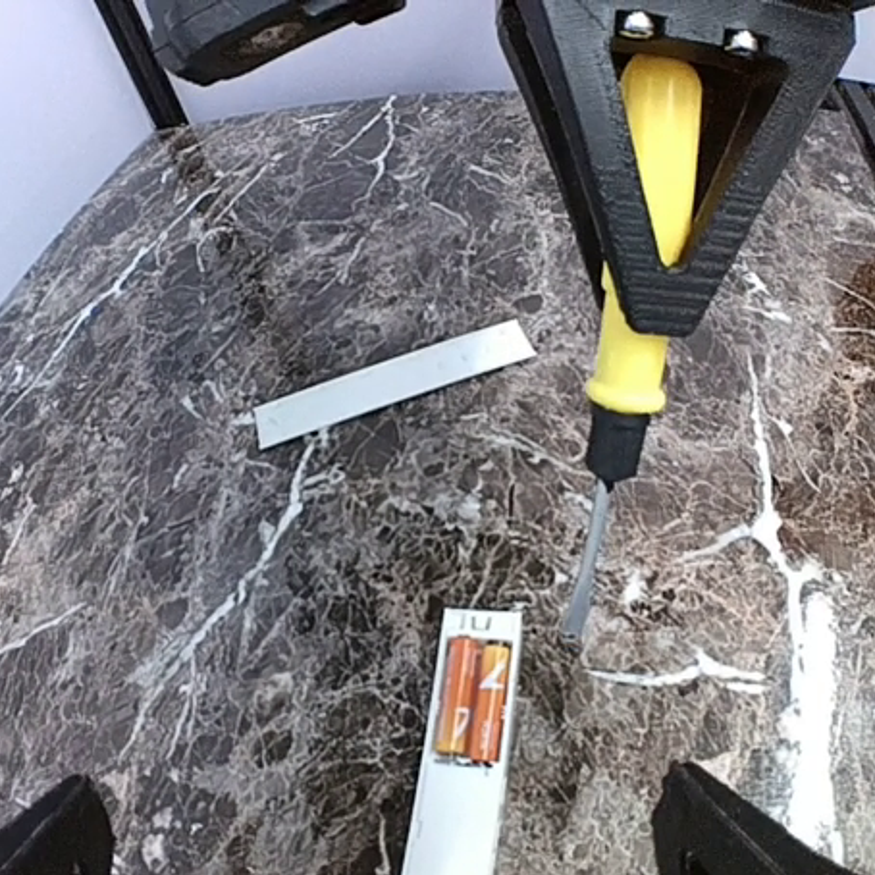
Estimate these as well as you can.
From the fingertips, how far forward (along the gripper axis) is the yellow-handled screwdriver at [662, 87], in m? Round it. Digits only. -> 0.07
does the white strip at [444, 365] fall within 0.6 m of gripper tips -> Yes.
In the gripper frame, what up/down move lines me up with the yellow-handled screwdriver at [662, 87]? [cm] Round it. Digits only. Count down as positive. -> -11
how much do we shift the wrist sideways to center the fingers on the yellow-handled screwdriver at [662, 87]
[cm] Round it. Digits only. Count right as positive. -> 6
